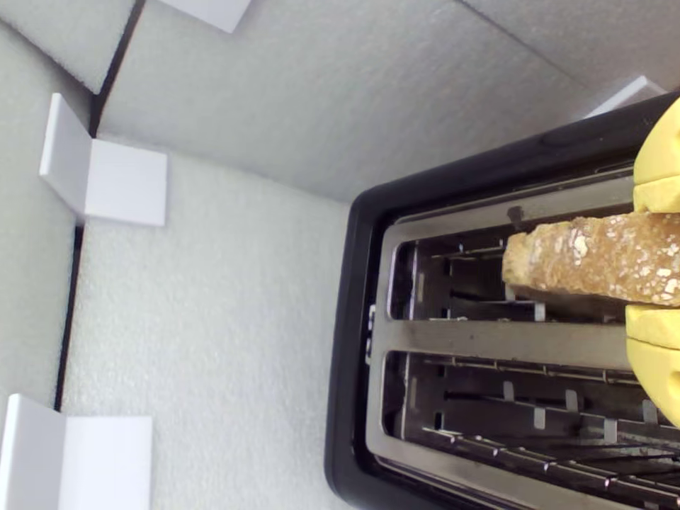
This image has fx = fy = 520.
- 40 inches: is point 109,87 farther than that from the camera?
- no
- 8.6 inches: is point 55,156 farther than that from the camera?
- yes
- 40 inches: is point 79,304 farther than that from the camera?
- no
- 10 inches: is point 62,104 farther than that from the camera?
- yes
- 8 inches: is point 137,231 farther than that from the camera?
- yes
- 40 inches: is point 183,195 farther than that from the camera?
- no
